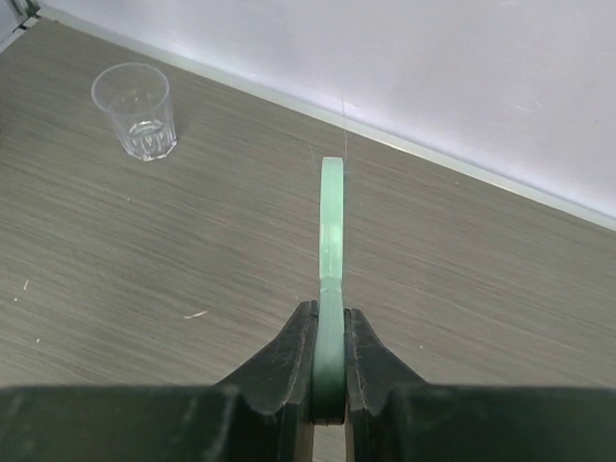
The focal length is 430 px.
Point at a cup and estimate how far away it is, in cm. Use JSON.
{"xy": [132, 90], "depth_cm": 51.7}
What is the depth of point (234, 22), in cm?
57.3
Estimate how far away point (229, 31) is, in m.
0.589
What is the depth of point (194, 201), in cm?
53.3
